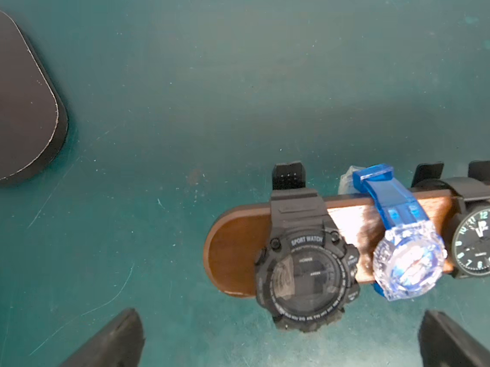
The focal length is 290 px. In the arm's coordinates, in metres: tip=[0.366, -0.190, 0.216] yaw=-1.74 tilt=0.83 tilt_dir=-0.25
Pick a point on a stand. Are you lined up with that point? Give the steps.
Stand: pixel (235, 244)
Going straight down, the gripper lands at: (273, 314)
Error right in the image: about -0.020 m
Error up in the image: about 0.031 m
Image right, in the arm's axes = (cos(yaw), sin(yaw)) = (cos(-1.74), sin(-1.74)) = (-0.168, -0.986)
Image up, in the arm's axes = (-sin(yaw), cos(yaw)) = (0.986, -0.168)
Move = error right * image right + error up * image up = -0.020 * (-0.168, -0.986) + 0.031 * (0.986, -0.168) = (0.034, 0.015) m
Goal = tip + move = (0.366, -0.190) + (0.034, 0.015) = (0.400, -0.175) m
Distance to move = sqrt(0.034^2 + 0.015^2) = 0.037 m
Lined up (within 0.02 m)? 0.037 >= 0.02, so no
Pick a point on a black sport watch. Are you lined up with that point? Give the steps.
Black sport watch: pixel (307, 273)
Going straight down, the gripper lands at: (273, 314)
Error right in the image: about 0.015 m
Error up in the image: about 0.017 m
Image right, in the arm's axes = (cos(yaw), sin(yaw)) = (cos(-1.74), sin(-1.74)) = (-0.168, -0.986)
Image up, in the arm's axes = (-sin(yaw), cos(yaw)) = (0.986, -0.168)
Move = error right * image right + error up * image up = 0.015 * (-0.168, -0.986) + 0.017 * (0.986, -0.168) = (0.014, -0.018) m
Goal = tip + move = (0.366, -0.190) + (0.014, -0.018) = (0.380, -0.208) m
Distance to move = sqrt(0.014^2 + (-0.018)^2) = 0.023 m
Lined up (within 0.02 m)? 0.023 >= 0.02, so no
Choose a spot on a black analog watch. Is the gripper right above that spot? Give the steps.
Black analog watch: pixel (484, 242)
Going straight down, the gripper lands at: (273, 314)
Error right in the image: about 0.114 m
Error up in the image: about 0.031 m
Image right, in the arm's axes = (cos(yaw), sin(yaw)) = (cos(-1.74), sin(-1.74)) = (-0.168, -0.986)
Image up, in the arm's axes = (-sin(yaw), cos(yaw)) = (0.986, -0.168)
Move = error right * image right + error up * image up = 0.114 * (-0.168, -0.986) + 0.031 * (0.986, -0.168) = (0.011, -0.118) m
Goal = tip + move = (0.366, -0.190) + (0.011, -0.118) = (0.377, -0.308) m
Distance to move = sqrt(0.011^2 + (-0.118)^2) = 0.119 m
Lined up (within 0.02 m)? 0.119 >= 0.02, so no
